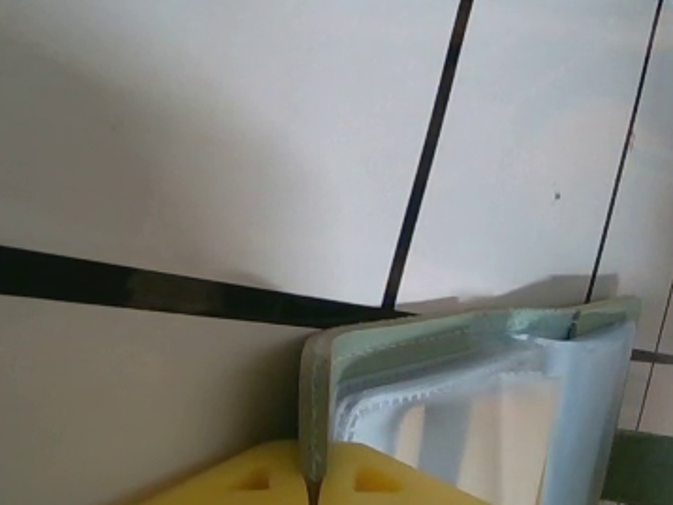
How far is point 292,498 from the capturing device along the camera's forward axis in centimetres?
7.7

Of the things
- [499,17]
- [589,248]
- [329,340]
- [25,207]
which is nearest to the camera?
[25,207]

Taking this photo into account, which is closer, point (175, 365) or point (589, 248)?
point (175, 365)

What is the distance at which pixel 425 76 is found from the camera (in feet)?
0.349

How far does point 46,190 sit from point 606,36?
140mm

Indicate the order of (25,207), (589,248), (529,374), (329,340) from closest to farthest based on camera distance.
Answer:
(25,207), (329,340), (529,374), (589,248)

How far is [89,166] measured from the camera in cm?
6.4

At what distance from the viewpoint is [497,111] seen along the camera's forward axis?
128 mm

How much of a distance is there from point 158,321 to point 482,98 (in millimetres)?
71

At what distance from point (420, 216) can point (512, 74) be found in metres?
0.035

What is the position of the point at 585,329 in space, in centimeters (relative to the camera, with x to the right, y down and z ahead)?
(5.8, 1.8, 17.6)

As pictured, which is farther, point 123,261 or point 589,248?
point 589,248

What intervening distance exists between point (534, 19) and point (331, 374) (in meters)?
0.078

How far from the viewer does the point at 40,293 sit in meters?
0.063

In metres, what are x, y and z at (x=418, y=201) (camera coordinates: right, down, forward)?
(0.012, -0.008, 0.112)

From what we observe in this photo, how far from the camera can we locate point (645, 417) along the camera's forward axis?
287 millimetres

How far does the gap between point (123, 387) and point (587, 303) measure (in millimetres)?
148

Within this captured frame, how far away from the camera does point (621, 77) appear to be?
17.9 cm

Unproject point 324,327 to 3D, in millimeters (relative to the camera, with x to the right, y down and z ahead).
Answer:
(-2, 10, 99)

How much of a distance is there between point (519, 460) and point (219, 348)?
0.087 meters

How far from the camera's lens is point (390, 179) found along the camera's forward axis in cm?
10.4

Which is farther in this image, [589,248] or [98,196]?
[589,248]

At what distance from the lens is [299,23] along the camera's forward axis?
82 millimetres
